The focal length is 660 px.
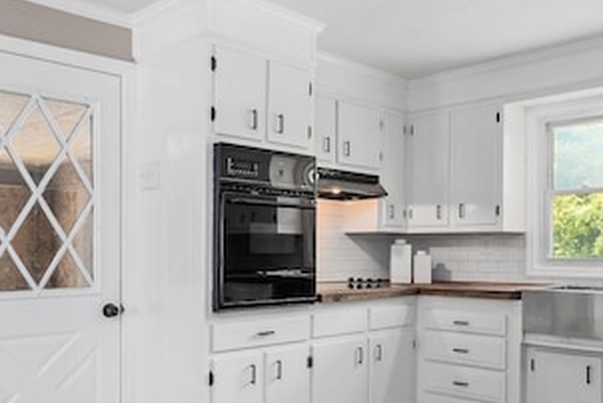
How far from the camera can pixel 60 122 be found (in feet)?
11.1

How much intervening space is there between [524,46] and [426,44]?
2.01 ft

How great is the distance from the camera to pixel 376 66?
463cm

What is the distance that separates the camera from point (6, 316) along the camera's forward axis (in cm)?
310

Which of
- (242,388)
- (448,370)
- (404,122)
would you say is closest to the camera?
(242,388)

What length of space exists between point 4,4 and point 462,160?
2.93 m

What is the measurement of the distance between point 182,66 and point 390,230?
201 centimetres

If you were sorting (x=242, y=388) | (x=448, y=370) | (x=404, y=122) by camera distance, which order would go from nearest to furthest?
1. (x=242, y=388)
2. (x=448, y=370)
3. (x=404, y=122)

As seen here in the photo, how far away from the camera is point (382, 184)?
15.2ft

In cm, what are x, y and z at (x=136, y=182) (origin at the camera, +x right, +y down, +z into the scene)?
(-89, -9, 362)

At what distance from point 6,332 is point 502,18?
119 inches

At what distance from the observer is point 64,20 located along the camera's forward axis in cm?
343

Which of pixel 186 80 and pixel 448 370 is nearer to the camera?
pixel 186 80

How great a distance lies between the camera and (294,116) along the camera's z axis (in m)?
3.63

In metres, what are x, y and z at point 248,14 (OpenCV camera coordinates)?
(-0.26, -0.94, 3.44)

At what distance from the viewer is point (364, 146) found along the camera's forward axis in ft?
14.8

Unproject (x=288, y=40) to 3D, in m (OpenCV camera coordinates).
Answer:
(-0.07, -0.86, 3.65)

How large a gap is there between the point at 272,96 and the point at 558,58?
189 centimetres

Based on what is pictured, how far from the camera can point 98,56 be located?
11.6 feet

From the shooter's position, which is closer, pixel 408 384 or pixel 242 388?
pixel 242 388

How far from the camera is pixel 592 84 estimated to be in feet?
13.1

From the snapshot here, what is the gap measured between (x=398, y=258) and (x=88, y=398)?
237 centimetres

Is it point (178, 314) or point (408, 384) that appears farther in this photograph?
point (408, 384)
